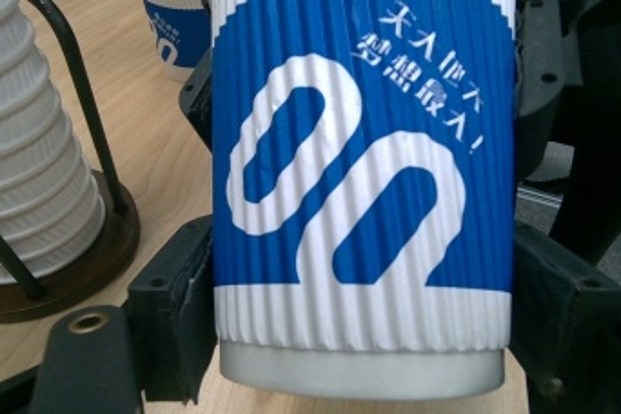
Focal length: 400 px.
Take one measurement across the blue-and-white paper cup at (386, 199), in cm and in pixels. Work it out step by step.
Physical span ≈ 5.2 cm
Edges: (215, 199), (512, 199)
Apparent span = 512 - 215 = 297 px
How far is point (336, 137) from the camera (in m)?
0.060
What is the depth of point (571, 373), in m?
0.068
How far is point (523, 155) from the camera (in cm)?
8.9
